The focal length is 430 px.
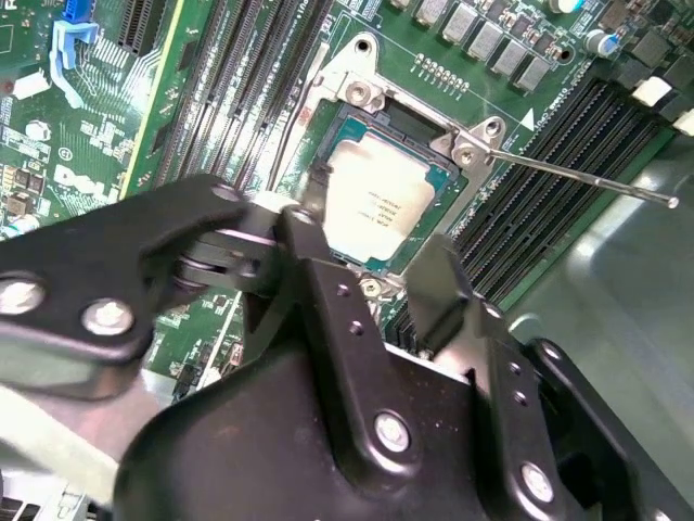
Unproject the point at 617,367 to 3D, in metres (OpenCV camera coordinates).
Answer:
(0.095, 0.039, 0.149)

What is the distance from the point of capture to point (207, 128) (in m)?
0.156

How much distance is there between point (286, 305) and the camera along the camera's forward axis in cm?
9.4

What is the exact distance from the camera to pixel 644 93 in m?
0.136

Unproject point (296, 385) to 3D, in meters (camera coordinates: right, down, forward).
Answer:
(-0.008, 0.021, 0.071)

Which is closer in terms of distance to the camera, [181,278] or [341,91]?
[181,278]

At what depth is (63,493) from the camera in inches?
8.71

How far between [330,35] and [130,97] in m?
0.075

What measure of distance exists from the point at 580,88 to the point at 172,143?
149mm

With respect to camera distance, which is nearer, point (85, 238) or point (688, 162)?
point (85, 238)

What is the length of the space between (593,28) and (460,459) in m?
0.145

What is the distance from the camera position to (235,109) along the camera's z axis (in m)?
0.154

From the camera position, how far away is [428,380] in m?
0.088

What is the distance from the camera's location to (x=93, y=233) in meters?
0.075

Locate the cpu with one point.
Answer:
[380,207]

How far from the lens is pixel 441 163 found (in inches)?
6.43

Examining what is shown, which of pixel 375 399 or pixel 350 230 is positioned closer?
pixel 375 399

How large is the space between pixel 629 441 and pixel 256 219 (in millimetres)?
103
